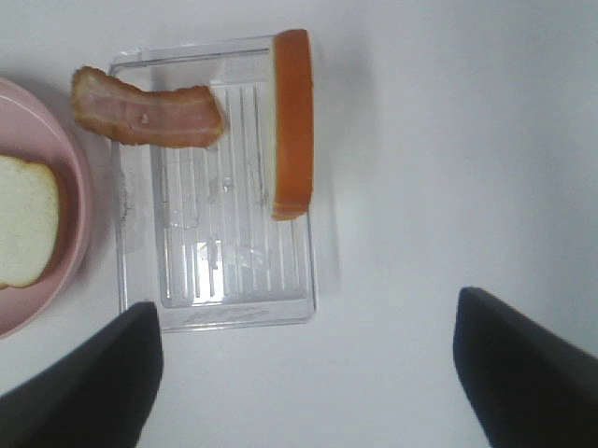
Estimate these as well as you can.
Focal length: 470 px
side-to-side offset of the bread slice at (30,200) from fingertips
Centering the tool tip on the bread slice at (30,200) calls for a sideways translation of 19.5 cm to the left.
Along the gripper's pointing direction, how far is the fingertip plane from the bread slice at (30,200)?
Along the tool axis, the bread slice at (30,200) sits beyond the tool tip by 23.1 cm.
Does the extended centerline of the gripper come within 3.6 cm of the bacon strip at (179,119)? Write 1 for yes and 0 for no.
0
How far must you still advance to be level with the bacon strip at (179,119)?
The remaining forward travel before the fingers are even with the bacon strip at (179,119) is 26.0 cm.
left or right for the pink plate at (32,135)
The pink plate at (32,135) lies to the gripper's left.
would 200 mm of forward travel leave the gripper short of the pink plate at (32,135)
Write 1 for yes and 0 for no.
1
